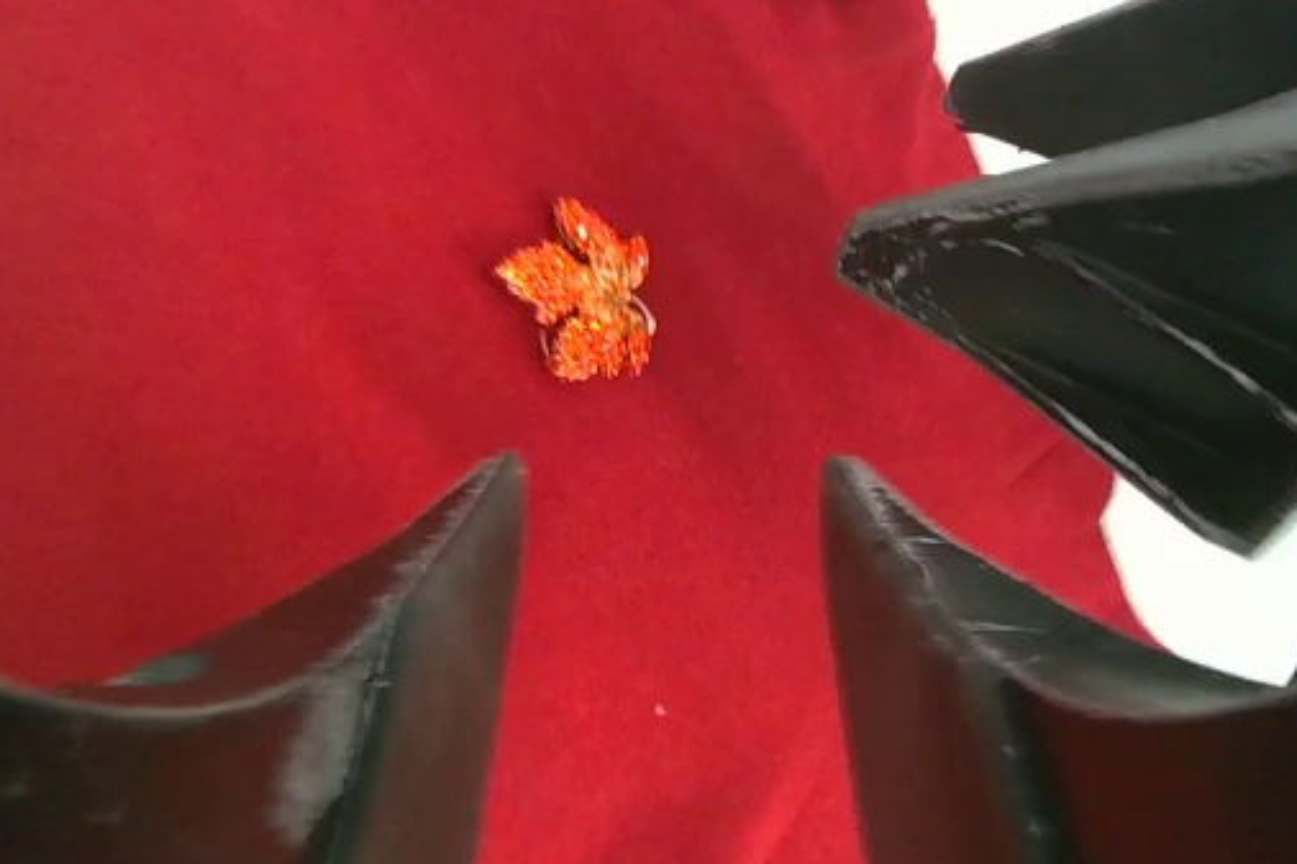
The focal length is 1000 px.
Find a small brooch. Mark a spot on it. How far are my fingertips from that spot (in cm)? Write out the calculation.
Where the fingertips would meet: at (667, 486), depth ≈ 14.9 cm
Small brooch: at (583, 275), depth ≈ 25.7 cm
Ahead = object depth - fingertip depth = 25.7 - 14.9 = 10.8 cm
Right of the fingertips ≈ -2.3 cm
Down from the fingertips ≈ -4.1 cm
Distance = √(ahead² + right² + down²) = √(10.8² + (-2.3)² + (-4.1)²) = 11.8 cm
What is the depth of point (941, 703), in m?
0.080
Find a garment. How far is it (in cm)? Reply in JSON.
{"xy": [224, 91], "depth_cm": 22.9}
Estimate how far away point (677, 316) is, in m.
0.271
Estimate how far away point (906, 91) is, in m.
0.325
